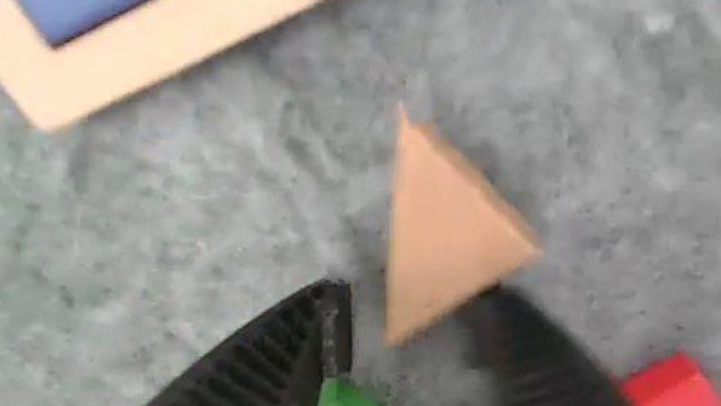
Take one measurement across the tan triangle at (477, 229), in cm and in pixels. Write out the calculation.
True size ≈ 2.7 cm
Opposite edges: (392, 223), (535, 233)
Size in the image = √((535 - 392)² + (233 - 223)²) = 143 px
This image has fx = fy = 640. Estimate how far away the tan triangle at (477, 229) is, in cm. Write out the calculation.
Distance = focal length × true size / size in the image = 640 × 2.7 / 143 = 12.1 cm
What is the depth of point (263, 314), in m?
0.109
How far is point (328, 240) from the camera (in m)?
0.121
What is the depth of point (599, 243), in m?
0.126
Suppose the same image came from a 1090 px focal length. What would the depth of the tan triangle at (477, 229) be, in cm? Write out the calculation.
Distance = focal length × true size / size in the image = 1090 × 2.7 / 143 = 20.6 cm
